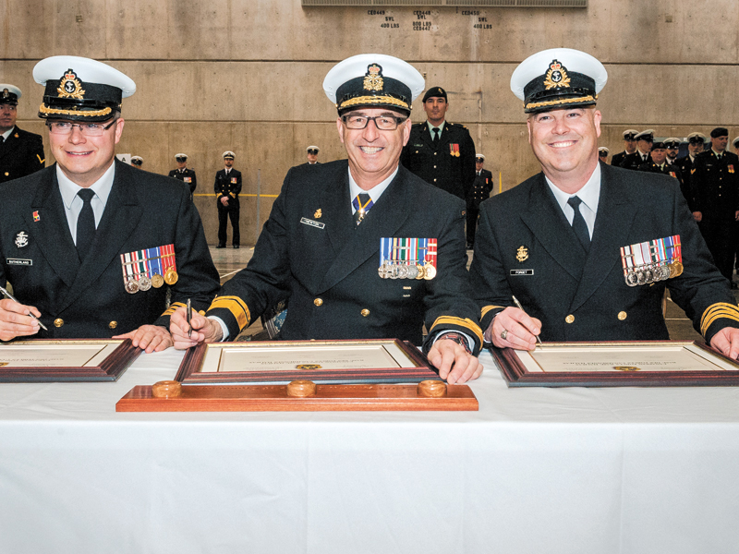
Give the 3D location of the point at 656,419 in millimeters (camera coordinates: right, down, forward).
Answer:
(476, 237, 1032)

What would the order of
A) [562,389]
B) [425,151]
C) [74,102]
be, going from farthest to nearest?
[425,151] > [74,102] > [562,389]

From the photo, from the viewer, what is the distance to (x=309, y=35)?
1155 centimetres

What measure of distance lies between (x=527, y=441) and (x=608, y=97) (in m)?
12.0

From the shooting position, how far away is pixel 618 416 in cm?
104

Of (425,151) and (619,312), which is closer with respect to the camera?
(619,312)

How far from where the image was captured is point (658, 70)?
11.5 m

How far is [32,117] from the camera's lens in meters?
11.9

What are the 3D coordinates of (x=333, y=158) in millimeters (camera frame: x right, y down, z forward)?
(-712, -2310, 11956)

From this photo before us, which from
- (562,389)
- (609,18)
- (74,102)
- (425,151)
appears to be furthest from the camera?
(609,18)

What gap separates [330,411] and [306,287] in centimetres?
97

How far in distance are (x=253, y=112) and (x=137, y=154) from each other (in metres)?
2.47

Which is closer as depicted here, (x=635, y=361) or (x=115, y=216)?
(x=635, y=361)

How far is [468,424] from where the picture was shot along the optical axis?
101 centimetres

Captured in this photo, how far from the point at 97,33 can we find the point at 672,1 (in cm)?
1067

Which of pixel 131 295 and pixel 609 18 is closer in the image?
pixel 131 295

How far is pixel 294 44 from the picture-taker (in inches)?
457

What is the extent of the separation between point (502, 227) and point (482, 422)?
110cm

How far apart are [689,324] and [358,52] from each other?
802cm

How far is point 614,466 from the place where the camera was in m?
1.01

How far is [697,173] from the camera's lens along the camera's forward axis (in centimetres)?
850

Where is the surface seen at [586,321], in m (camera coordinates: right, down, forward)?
(0.67, 0.14, 1.92)

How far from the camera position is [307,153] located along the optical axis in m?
12.0
